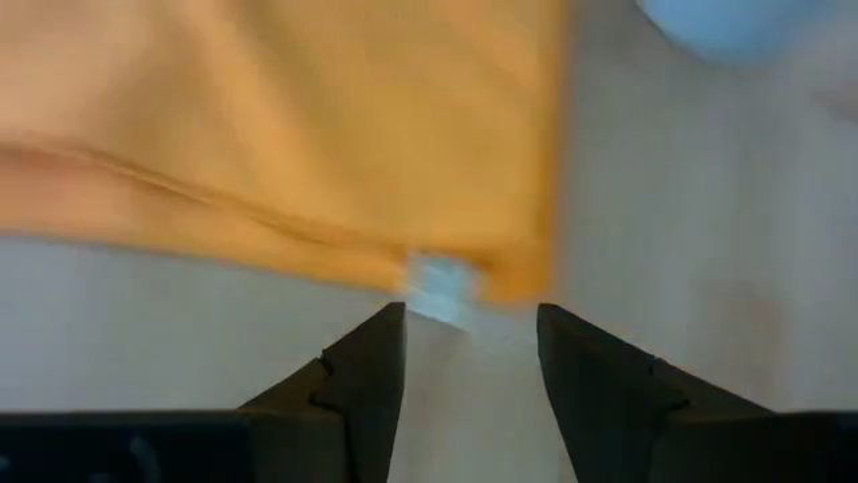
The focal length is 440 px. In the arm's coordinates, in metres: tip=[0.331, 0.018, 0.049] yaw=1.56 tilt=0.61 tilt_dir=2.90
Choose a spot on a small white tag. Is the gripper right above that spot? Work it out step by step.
Small white tag: pixel (440, 285)
Going straight down, the gripper lands at: (442, 329)
Error right in the picture ≈ -0.001 m
Error up in the picture ≈ 0.015 m
Picture right, in the arm's axes = (cos(yaw), sin(yaw)) = (cos(1.56), sin(1.56)) = (0.011, 1.000)
Picture up, in the arm's axes = (-sin(yaw), cos(yaw)) = (-1.000, 0.011)
Move = error right × picture right + error up × picture up = -0.001 × (0.011, 1.000) + 0.015 × (-1.000, 0.011) = (-0.015, -0.001) m
Goal = tip + move = (0.331, 0.018) + (-0.015, -0.001) = (0.316, 0.017) m
Length of the move = √((-0.015)² + (-0.001)²) = 0.015 m
Lined up (within 0.02 m)? 0.015 < 0.02, so yes
